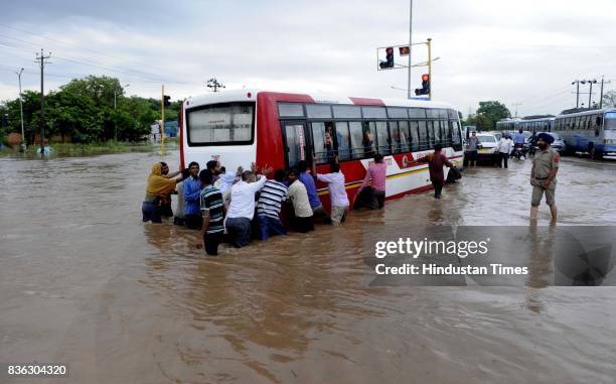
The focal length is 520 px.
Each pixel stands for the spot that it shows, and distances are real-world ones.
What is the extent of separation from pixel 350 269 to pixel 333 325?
2.15 meters

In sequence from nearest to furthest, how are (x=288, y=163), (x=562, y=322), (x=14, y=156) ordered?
(x=562, y=322) → (x=288, y=163) → (x=14, y=156)

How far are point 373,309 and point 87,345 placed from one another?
2.82 metres

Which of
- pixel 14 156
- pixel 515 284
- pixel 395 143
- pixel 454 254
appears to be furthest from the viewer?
pixel 14 156

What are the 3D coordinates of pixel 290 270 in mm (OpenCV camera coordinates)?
(-244, 1088, 7227)

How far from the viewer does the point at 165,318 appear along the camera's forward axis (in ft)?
17.6

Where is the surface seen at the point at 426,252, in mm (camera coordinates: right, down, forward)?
(1864, 952, 8219)

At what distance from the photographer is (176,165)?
29.2 m

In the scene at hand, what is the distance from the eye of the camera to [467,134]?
22.8 metres

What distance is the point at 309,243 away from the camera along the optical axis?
884cm

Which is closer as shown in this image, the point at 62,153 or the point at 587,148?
the point at 587,148

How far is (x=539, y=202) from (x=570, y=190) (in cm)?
669

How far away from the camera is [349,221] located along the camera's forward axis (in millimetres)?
10898

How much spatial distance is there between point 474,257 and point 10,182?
18.5m

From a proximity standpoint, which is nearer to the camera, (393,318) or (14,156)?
(393,318)

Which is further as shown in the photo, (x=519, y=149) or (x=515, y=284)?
(x=519, y=149)

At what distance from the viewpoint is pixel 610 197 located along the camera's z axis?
14.0m

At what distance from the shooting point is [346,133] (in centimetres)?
1166

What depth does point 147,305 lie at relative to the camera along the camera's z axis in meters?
5.77

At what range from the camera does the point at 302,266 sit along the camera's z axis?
7.44m

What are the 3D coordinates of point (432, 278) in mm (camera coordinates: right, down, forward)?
(1586, 1104, 6652)

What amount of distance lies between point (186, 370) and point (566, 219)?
29.7 feet

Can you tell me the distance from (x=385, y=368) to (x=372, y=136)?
8.92 metres
